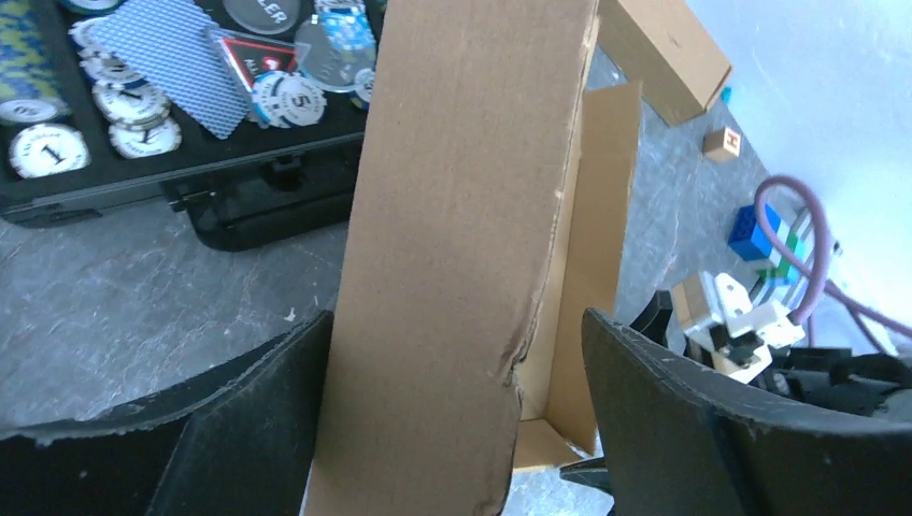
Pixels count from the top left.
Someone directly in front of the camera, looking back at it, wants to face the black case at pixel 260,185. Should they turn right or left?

right

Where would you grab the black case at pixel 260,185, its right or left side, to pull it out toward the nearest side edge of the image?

left

